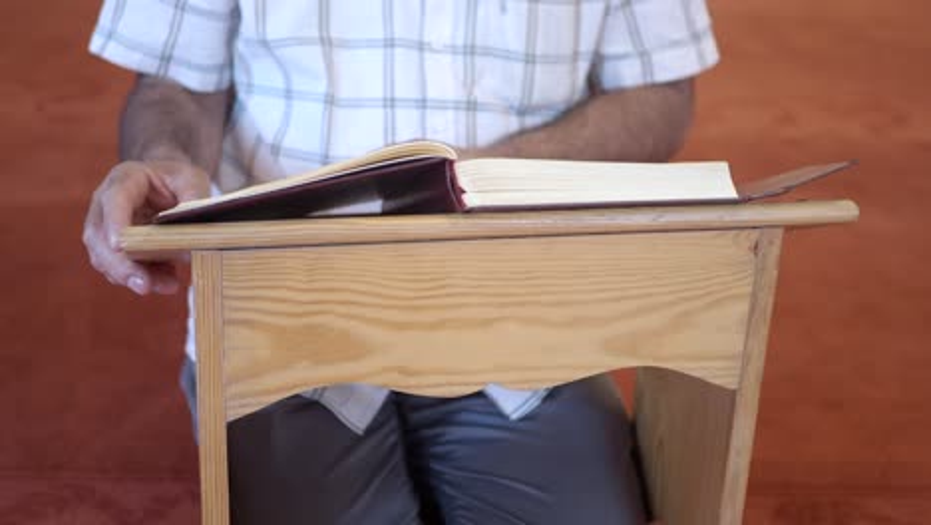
> Find which of the open book and point (504, 56) lies farther from the camera.
Point (504, 56).
> i need the depth for the light wooden panel at (480, 225)
(Unit: m)
Around 1.17 metres.
> How much distance lies between the open book at (478, 183) and the light wooden panel at (480, 225), point to point in m?
Around 0.03 metres.
> Estimate how far point (504, 56) lies from point (460, 10) in the physical scene. (Unit: m)
Around 0.06 metres.
> What's the camera depth reading for point (365, 46) in m?
Around 1.61 metres.
> Estimate the distance from the camera to point (211, 392). (Unit: m)
Around 1.22 metres.
